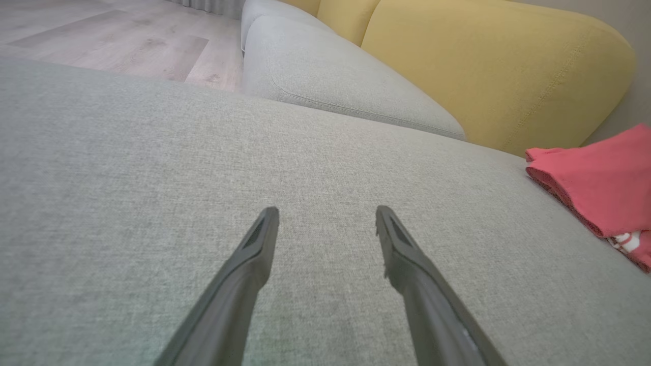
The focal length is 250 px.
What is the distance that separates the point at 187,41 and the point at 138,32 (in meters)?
0.28

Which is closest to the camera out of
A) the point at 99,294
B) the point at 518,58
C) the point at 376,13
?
the point at 99,294

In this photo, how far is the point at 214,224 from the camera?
127 mm

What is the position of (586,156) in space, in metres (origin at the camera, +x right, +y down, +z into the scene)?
(0.341, -0.049, 0.308)

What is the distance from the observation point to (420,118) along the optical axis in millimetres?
585

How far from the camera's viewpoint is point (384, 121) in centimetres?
55.3

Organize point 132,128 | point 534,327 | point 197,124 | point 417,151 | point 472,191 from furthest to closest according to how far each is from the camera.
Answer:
point 417,151 > point 472,191 > point 197,124 > point 132,128 > point 534,327

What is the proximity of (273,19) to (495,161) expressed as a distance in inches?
43.60

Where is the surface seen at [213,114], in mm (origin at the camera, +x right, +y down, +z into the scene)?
(-98, -70, 218)

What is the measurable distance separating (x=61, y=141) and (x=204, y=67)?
4.782ft

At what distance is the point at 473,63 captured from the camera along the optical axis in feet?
2.33

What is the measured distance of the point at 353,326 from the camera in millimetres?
110

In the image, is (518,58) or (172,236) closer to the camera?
(172,236)

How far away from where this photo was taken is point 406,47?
40.05 inches

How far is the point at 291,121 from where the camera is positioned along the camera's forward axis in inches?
9.99

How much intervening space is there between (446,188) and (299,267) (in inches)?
6.68

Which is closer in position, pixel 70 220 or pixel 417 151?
pixel 70 220

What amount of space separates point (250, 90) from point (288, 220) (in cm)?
55.2

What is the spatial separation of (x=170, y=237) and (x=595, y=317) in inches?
10.93

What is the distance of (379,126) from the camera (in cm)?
33.7

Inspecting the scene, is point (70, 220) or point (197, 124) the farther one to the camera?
point (197, 124)

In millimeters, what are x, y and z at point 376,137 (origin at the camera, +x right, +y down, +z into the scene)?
(60, -65, 287)

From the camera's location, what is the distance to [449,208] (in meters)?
0.20
